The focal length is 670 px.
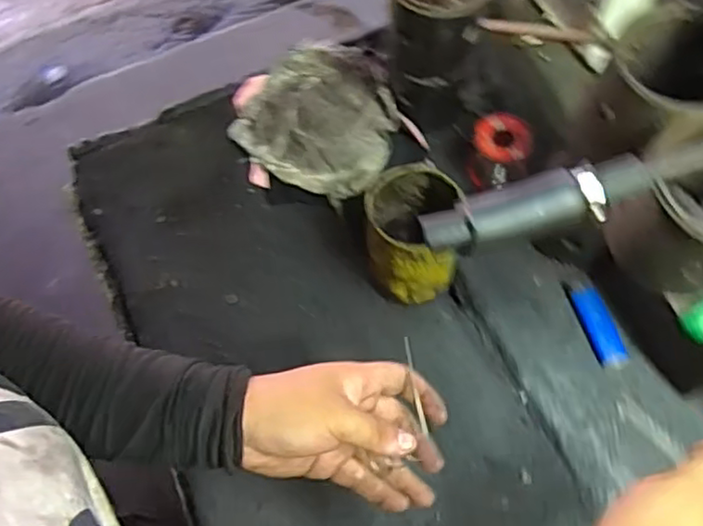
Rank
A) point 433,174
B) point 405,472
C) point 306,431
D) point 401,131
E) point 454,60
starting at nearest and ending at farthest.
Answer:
point 306,431 → point 405,472 → point 433,174 → point 454,60 → point 401,131

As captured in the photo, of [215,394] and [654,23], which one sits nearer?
[215,394]

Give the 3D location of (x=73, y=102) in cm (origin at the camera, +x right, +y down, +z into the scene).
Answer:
(-75.7, -43.8, 181.3)

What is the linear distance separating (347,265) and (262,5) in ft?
6.257

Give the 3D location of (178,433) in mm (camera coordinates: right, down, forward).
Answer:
(-102, 101, 394)

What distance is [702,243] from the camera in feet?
1.214

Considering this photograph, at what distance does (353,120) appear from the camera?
2.162ft

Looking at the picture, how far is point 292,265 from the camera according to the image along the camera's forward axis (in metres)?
0.634

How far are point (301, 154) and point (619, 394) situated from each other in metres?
0.360

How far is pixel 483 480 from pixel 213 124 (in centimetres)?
43.4

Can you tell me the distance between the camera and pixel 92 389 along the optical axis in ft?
1.280

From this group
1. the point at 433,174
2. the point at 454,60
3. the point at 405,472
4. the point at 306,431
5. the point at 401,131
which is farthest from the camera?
the point at 401,131

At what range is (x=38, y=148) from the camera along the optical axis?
5.864 ft

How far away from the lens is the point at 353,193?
25.17 inches

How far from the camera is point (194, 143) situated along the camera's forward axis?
68.5 cm

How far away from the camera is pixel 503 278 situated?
0.612 m

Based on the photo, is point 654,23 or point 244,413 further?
point 654,23

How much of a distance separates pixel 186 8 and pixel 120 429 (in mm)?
2199

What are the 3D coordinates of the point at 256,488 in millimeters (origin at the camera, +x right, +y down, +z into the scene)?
(-76, 181, 535)

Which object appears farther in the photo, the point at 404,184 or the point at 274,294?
the point at 274,294

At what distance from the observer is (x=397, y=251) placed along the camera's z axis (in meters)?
0.511

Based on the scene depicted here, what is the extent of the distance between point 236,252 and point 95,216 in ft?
0.471

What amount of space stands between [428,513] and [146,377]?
0.859 ft
